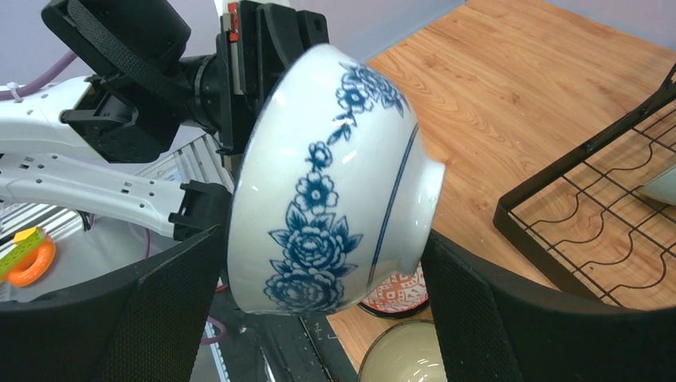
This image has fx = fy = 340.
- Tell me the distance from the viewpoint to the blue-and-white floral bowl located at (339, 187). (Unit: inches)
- 3.9 inches from the camera.
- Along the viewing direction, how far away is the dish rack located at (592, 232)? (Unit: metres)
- 0.438 metres.
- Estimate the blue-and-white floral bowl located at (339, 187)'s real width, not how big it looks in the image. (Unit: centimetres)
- I'd estimate 6.4 centimetres.
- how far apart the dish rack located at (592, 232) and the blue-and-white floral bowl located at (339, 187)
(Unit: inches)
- Around 18.8 inches, point to point.
